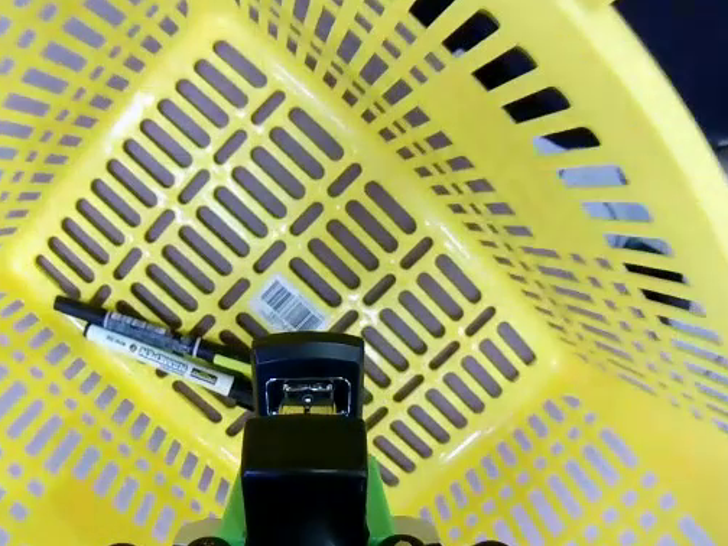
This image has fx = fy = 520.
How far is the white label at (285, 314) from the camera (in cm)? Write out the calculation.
Real size ~ 2.2 cm
Edge pixels: (274, 327), (302, 296)
Size in the image = sqrt((302 - 274)**2 + (327 - 296)**2) = 42 px
Distance = focal length * real size / size in the image = 520 * 2.2 / 42 = 27.2 cm
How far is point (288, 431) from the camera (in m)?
0.111
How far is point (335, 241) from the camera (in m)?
0.266
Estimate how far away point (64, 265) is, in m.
0.270
